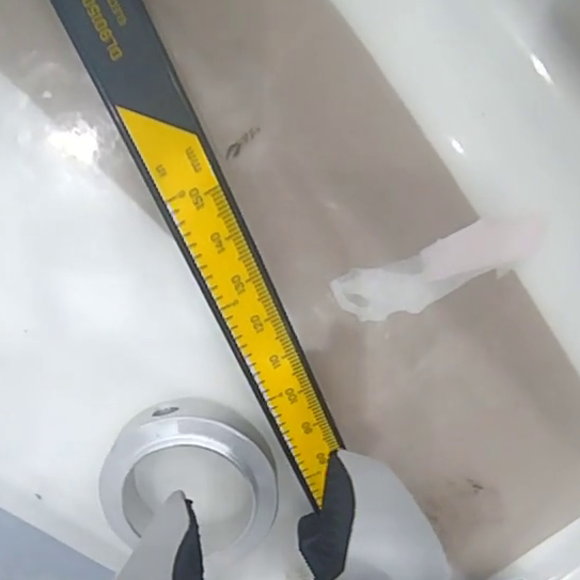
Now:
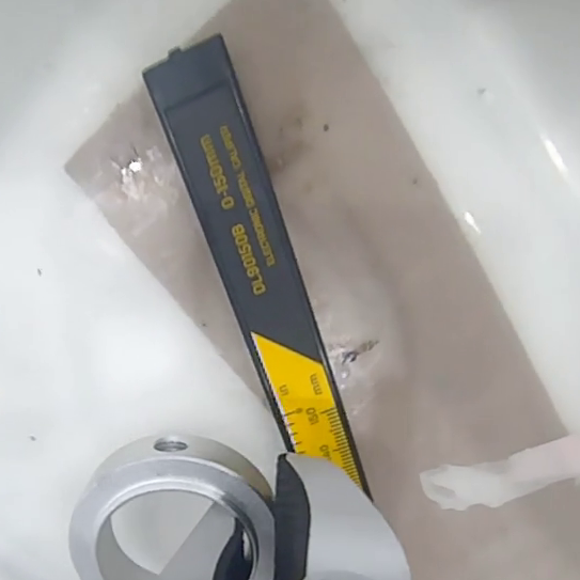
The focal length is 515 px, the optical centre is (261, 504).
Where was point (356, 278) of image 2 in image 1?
[223, 58]
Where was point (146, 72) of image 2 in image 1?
out of view
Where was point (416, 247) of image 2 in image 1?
[280, 16]
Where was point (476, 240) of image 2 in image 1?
[343, 2]
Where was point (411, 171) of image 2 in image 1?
out of view
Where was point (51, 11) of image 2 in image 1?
out of view
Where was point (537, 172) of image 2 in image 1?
out of view
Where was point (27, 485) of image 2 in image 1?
out of view
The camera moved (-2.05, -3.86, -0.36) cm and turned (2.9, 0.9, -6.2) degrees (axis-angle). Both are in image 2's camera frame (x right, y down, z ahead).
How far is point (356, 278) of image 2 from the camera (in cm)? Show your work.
Same point in image 1: (223, 58)
Lens distortion: too large to triangulate
Depth by eye ≈ 11.0 cm
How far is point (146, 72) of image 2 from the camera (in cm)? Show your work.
Same point in image 1: out of view, so can't triangulate
Depth by eye ≈ 8.8 cm
